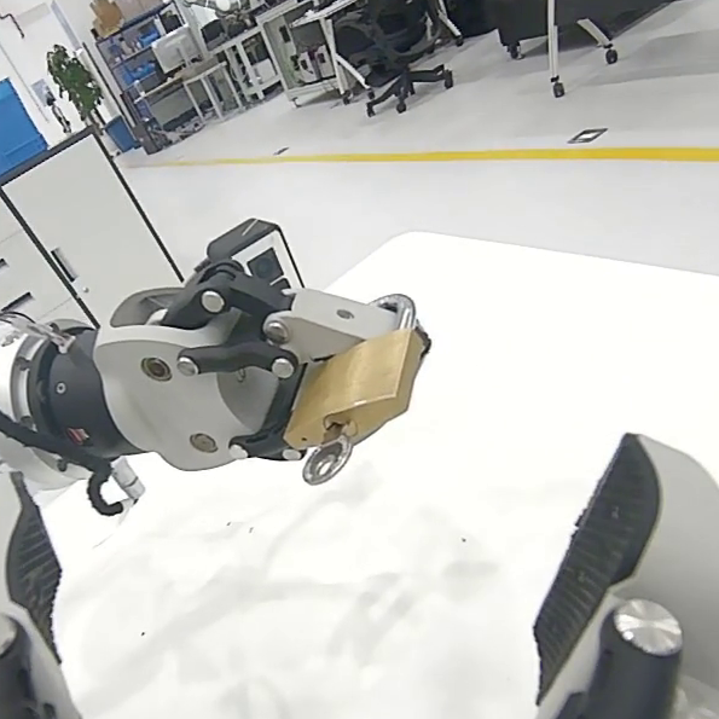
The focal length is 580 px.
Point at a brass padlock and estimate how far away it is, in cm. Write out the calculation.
Position in the image: (357, 389)
Edge pixels: (285, 429), (421, 361)
Span in pixels = √((421 − 285)² + (429 − 361)²) = 152 px
Physical span ≈ 5.3 cm
Distance = focal length × physical span / span in pixels = 580 × 5.3 / 152 = 20.2 cm
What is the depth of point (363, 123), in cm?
411.2
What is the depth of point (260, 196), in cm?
390.4
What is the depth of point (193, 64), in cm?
563.5
